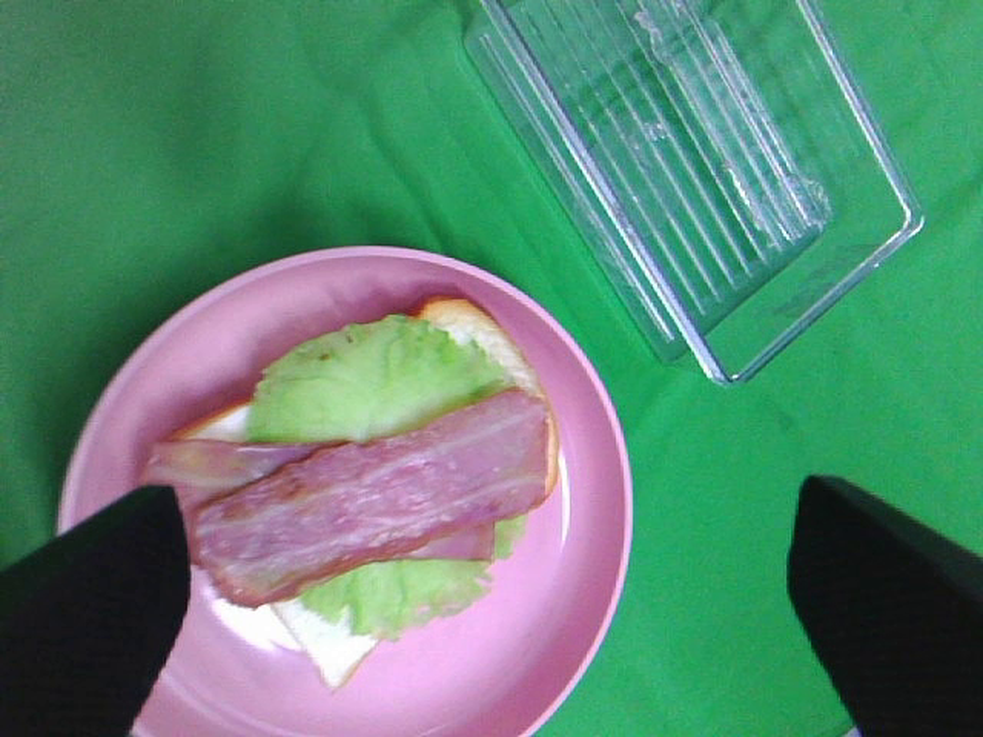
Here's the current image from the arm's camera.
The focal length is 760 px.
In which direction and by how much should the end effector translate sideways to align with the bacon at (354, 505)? That's 47 millimetres to the left.
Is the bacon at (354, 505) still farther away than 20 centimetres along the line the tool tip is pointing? No
